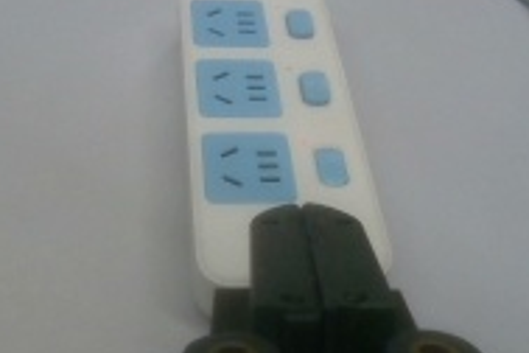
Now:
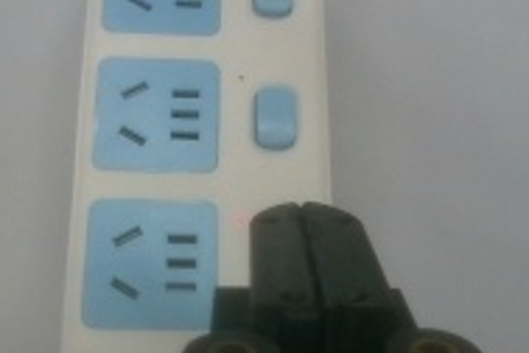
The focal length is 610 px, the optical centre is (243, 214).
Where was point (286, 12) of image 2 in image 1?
[310, 35]
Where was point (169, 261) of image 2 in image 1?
[260, 165]
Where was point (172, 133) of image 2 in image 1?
[249, 97]
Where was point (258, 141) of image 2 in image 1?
[307, 100]
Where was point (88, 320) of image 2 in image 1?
[211, 199]
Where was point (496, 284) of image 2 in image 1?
[479, 207]
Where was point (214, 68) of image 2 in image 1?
[270, 63]
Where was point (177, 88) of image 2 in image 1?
[248, 74]
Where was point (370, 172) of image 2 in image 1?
[377, 143]
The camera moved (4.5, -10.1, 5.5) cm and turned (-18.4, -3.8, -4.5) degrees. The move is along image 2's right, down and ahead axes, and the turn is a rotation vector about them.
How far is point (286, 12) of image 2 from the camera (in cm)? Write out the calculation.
Same point in image 1: (310, 35)
Lens distortion: small
Without the rotation = (310, 35) rotated by (18.4, 3.8, 4.5) degrees = (391, -204)
Shift in y = -204 - 12 = -216 px
Pixels from centre = -204 - 214 = -418 px
Depth = (focal length × move down - pixels from centre × move ahead) / shift = (610 × (-10.1) - (-418) × 5.5) / (-216) = (-6161 - (-2299)) / (-216) = -3862 / (-216) = 17.9 cm
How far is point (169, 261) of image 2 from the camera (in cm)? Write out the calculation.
Same point in image 1: (260, 165)
Lens distortion: small
Without the rotation = (260, 165) rotated by (18.4, 3.8, 4.5) degrees = (316, -42)
Shift in y = -42 - 261 = -303 px
Pixels from centre = -42 - 214 = -256 px
Depth = (focal length × move down - pixels from centre × move ahead) / shift = (610 × (-10.1) - (-256) × 5.5) / (-303) = (-6161 - (-1408)) / (-303) = -4753 / (-303) = 15.7 cm
